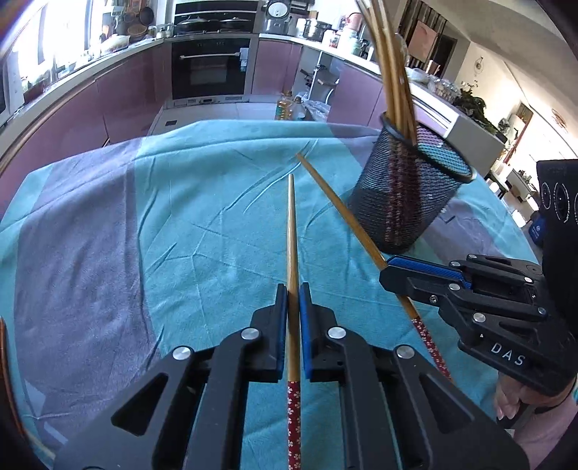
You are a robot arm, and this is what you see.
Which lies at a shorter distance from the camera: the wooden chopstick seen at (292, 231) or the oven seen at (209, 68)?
wooden chopstick
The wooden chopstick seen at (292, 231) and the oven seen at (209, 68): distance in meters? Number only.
2.212
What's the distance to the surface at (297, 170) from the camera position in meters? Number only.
0.218
